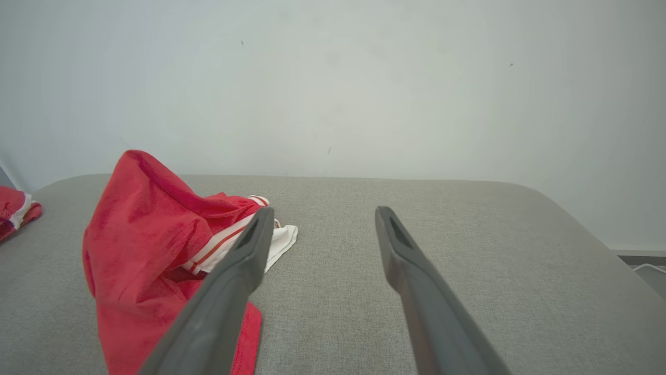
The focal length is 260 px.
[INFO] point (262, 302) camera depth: 25.4 centimetres.
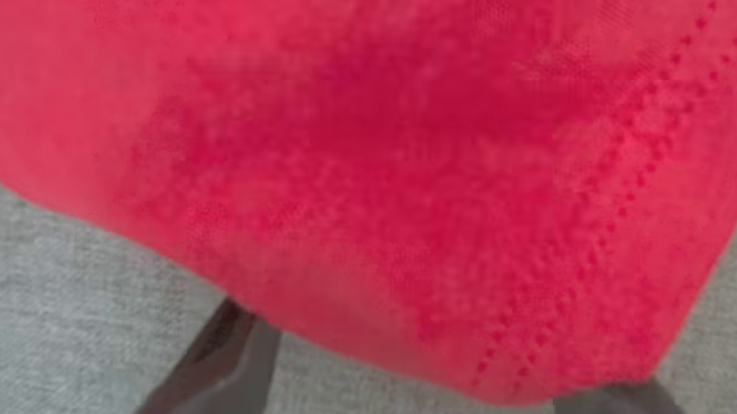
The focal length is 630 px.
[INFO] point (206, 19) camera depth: 8.6 centimetres.
